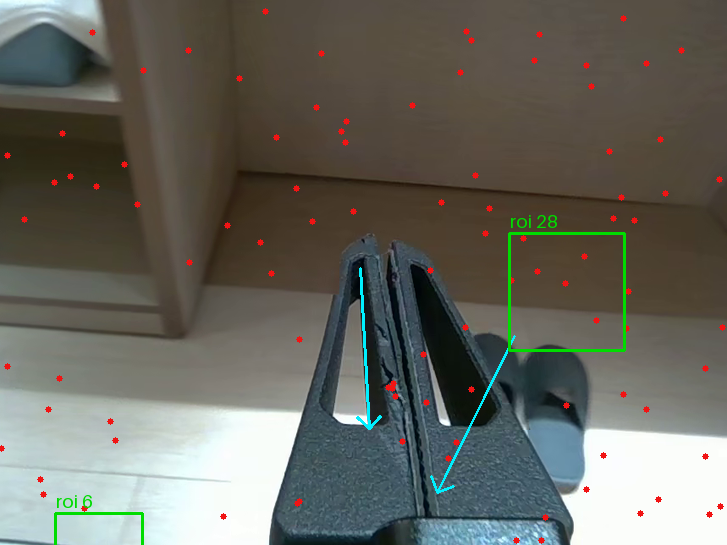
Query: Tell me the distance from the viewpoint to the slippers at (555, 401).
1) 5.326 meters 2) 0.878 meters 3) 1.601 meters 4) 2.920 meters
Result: 2) 0.878 meters
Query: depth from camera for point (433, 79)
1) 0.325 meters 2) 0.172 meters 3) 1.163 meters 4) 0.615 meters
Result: 3) 1.163 meters
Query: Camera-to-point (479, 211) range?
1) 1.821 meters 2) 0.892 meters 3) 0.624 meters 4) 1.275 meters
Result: 4) 1.275 meters
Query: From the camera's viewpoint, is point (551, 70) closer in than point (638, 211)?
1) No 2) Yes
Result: 2) Yes
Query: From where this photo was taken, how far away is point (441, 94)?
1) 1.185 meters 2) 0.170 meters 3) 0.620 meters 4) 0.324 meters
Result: 1) 1.185 meters
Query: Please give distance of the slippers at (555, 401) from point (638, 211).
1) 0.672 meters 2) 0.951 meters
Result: 1) 0.672 meters
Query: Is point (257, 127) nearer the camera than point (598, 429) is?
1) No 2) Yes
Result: 1) No
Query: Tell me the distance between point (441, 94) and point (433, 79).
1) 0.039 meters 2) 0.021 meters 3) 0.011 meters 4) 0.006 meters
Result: 1) 0.039 meters
